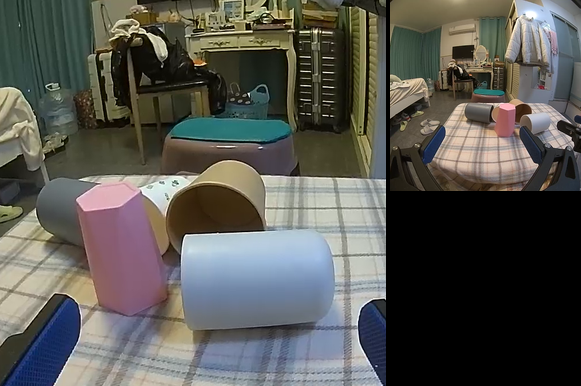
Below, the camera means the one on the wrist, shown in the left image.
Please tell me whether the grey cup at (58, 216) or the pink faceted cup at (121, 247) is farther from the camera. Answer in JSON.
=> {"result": "grey cup"}
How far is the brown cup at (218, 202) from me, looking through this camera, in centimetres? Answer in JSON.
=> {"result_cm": 36.0}
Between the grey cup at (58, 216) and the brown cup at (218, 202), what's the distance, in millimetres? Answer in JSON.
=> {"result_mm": 170}
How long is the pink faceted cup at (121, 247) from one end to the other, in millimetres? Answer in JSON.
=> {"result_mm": 108}
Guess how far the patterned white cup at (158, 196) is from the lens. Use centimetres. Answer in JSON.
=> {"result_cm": 32.8}
